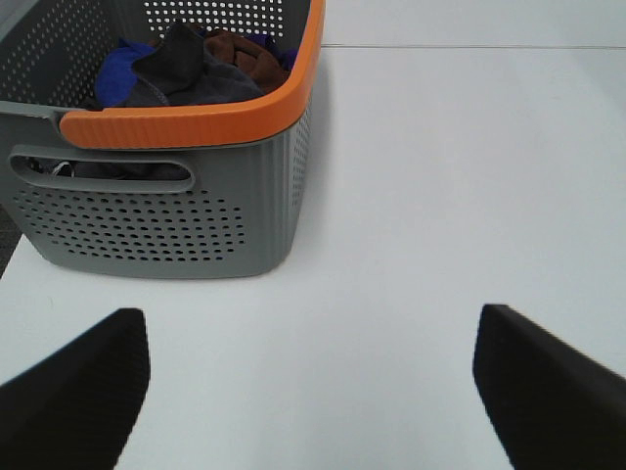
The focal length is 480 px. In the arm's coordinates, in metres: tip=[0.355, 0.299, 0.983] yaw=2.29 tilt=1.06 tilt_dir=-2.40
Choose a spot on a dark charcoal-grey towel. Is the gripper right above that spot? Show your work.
Dark charcoal-grey towel: pixel (191, 73)
Where the gripper would land: below the picture
Offset right in the picture ≈ -0.117 m
Offset up in the picture ≈ 0.352 m
Picture right, in the arm's axes = (cos(yaw), sin(yaw)) = (cos(2.29), sin(2.29)) = (-0.659, 0.752)
Picture up, in the arm's axes = (-sin(yaw), cos(yaw)) = (-0.752, -0.659)
Move = offset right * picture right + offset up * picture up = -0.117 * (-0.659, 0.752) + 0.352 * (-0.752, -0.659) = (-0.188, -0.320) m
Goal = tip + move = (0.355, 0.299) + (-0.188, -0.320) = (0.167, -0.021) m
Distance to move = sqrt((-0.188)^2 + (-0.320)^2) = 0.371 m
Lined up (within 0.02 m)? 0.371 >= 0.02, so no
